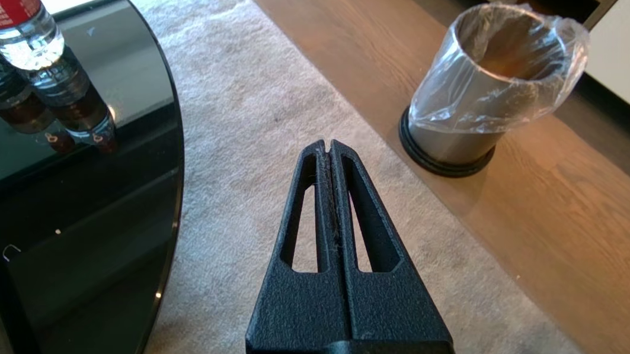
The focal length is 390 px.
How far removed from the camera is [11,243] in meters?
0.32

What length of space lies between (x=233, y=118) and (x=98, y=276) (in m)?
0.65

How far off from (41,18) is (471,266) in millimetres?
804

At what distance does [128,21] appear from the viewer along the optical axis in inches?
17.66

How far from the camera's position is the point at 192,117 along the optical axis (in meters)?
0.92

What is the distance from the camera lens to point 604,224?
88.3 centimetres

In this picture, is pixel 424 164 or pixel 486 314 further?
pixel 424 164

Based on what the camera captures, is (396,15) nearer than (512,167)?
No

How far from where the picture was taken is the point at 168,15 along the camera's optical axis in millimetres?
1077

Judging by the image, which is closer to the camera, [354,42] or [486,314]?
[486,314]

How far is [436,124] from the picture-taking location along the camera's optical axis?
0.72 meters

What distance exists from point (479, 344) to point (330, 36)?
830 millimetres

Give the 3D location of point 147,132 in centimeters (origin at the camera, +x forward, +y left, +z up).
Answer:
(38.0, 16.8, 4.5)

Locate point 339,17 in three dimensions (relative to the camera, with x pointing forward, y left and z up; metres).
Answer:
(1.135, -0.070, 0.465)

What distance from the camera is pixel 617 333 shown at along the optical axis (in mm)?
774

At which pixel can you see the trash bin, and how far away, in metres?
[483,83], 0.654 metres

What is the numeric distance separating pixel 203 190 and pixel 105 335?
0.55 metres

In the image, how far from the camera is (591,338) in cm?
76.3
